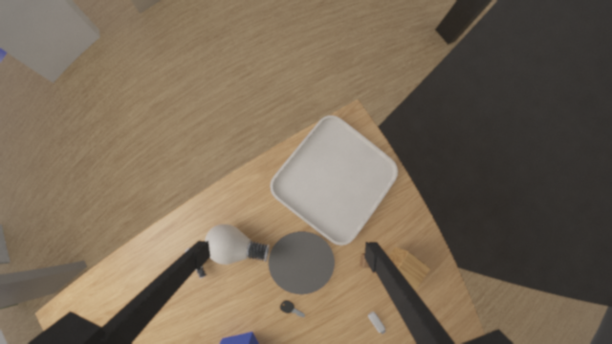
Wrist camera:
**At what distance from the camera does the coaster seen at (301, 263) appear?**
About 31.7cm

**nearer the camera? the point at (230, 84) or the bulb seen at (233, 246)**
The bulb seen at (233, 246)

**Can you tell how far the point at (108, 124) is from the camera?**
About 113.0cm

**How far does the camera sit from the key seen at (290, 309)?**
About 30.6cm

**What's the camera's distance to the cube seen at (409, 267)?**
About 28.1cm

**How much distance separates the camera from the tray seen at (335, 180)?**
About 33.9cm

